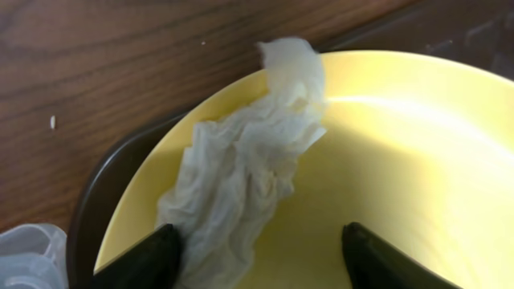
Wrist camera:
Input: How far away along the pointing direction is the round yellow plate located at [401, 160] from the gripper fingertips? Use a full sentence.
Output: The gripper's remaining advance to be level with the round yellow plate located at [401, 160] is 0.018 meters.
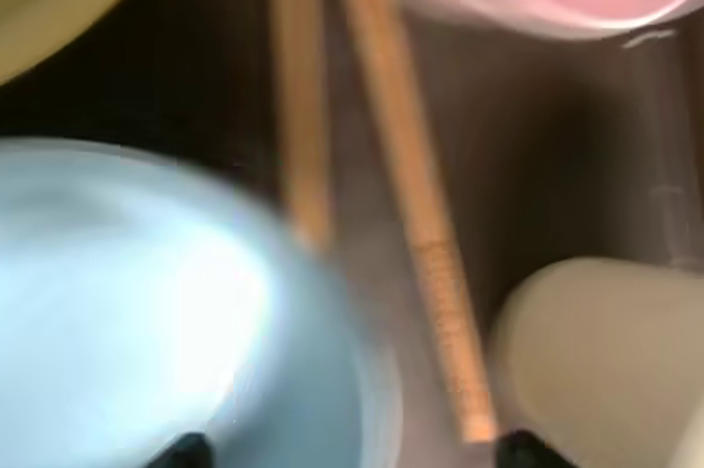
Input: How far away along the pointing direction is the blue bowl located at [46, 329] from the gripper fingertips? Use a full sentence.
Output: The gripper's remaining advance to be level with the blue bowl located at [46, 329] is 0.046 meters.
